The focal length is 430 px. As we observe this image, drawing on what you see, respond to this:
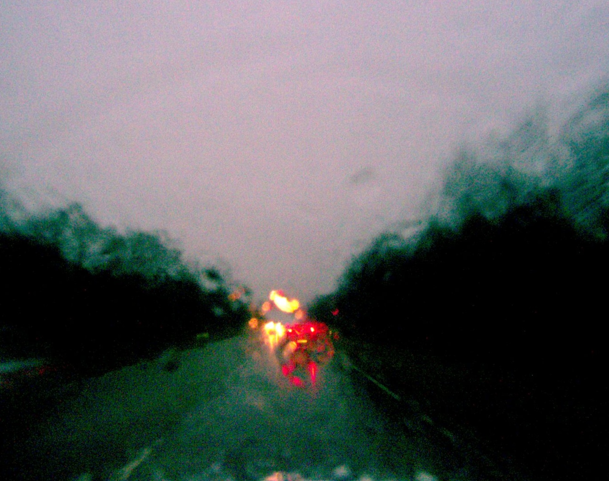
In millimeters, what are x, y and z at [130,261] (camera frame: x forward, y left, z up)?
(26118, 10707, -1288)

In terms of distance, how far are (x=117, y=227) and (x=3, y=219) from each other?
8777 millimetres

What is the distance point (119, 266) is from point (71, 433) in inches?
875

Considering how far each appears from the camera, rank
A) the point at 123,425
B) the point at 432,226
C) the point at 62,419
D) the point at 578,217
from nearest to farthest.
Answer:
the point at 62,419 → the point at 123,425 → the point at 578,217 → the point at 432,226

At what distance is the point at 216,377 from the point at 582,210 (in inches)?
538

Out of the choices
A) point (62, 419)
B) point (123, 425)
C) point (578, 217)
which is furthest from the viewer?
point (578, 217)

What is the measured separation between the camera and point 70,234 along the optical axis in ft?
86.8

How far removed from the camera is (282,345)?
2140cm

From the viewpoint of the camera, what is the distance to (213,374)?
11975 millimetres

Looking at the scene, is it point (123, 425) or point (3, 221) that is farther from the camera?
point (3, 221)

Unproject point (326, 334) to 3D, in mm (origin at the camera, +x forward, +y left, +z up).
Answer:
(30973, -1583, -6815)

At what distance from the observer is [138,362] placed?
15.6 metres

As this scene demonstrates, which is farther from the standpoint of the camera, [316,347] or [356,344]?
[356,344]

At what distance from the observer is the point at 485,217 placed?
18968 millimetres

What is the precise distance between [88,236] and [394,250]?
2374cm

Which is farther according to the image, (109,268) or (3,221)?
(109,268)

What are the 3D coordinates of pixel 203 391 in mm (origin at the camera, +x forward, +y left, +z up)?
(9050, 2255, -3290)

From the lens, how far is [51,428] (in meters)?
4.75

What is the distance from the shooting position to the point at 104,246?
84.7 feet

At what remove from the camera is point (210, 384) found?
10116 mm

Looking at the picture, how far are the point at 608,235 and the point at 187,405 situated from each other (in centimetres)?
1347

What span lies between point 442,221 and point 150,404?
51.0 feet

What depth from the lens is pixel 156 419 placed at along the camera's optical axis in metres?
6.37
